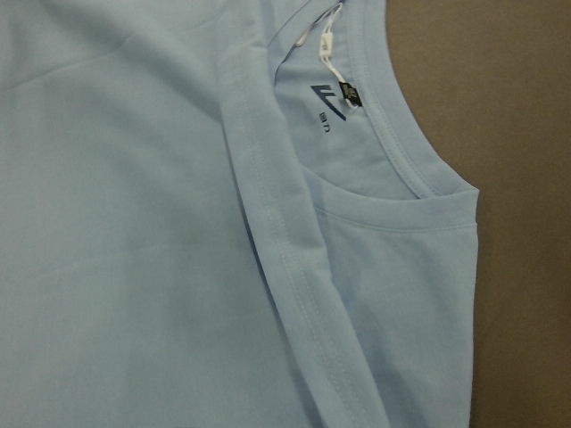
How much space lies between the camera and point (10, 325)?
261 millimetres

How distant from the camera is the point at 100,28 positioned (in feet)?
1.110

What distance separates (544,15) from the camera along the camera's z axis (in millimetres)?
245

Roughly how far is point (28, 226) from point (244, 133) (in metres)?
0.165

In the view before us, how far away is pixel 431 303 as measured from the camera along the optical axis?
0.205 metres

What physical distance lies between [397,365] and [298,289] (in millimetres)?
61

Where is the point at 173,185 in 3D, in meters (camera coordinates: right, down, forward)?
(-0.073, -0.018, 0.268)

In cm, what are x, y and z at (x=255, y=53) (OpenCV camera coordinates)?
(-2.2, -11.2, 28.8)

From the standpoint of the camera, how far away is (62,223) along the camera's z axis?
27.9 centimetres

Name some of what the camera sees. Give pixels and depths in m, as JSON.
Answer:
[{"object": "neck label", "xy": [326, 93], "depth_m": 0.263}]

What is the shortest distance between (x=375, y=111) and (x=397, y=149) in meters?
0.030

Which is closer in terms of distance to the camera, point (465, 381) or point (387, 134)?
point (465, 381)

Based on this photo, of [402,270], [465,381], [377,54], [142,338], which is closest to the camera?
[465,381]

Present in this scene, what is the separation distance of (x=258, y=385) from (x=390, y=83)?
0.191 m

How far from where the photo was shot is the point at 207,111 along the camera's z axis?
28.2cm

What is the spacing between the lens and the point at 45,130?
31.3 cm

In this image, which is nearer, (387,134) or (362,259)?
(362,259)

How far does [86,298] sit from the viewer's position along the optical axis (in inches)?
10.03
